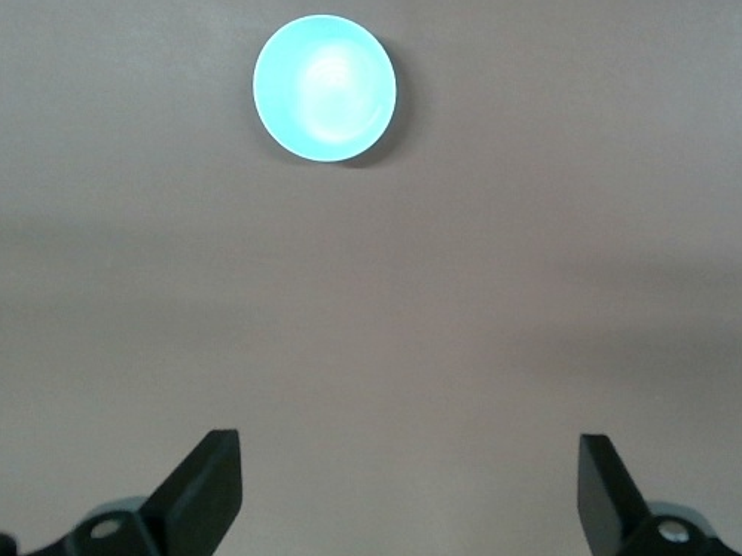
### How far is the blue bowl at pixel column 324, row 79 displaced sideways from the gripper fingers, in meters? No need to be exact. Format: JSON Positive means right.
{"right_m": -0.10}

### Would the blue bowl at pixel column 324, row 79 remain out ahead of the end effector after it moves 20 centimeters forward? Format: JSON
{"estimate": true}

